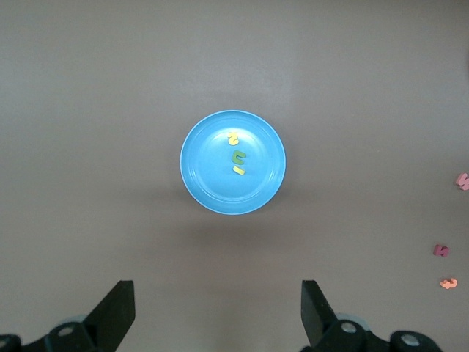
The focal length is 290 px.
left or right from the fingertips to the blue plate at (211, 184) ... Left
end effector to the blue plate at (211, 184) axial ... 39 cm
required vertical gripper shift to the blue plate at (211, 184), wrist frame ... Up 2 cm
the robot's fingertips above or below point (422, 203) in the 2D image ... Below
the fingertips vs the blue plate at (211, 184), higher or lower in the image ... Lower
